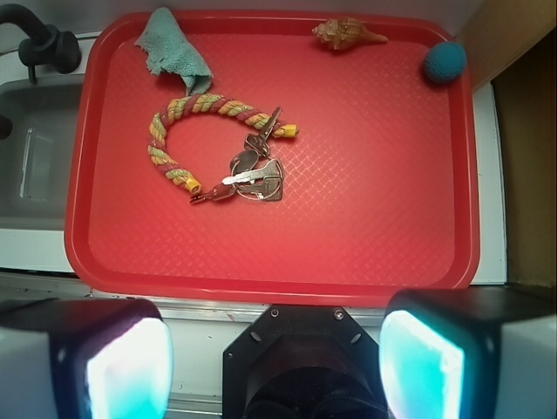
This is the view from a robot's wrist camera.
Q1. What's the camera's distance to the spot at pixel 159,297? Measure in cm. Just the number.
A1. 28.5

Q2. How far off is the tray at 349,226 from whoever took this picture? Measure in cm. Just the number.
A2. 28.7

Q3. How much distance separates the camera from the spot at pixel 350,170? Measure in cm. Just the number.
A3. 29.2

Q4. What's the camera's distance to the blue cloth at 174,48? Measure in cm. Just the number.
A4. 28.4

